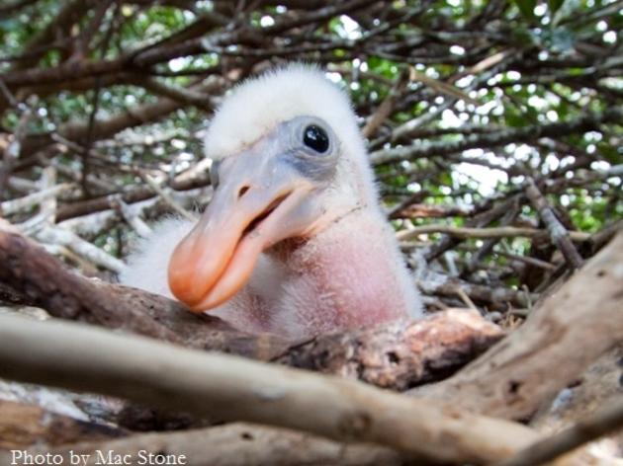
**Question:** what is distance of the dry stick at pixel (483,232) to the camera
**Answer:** 883 mm

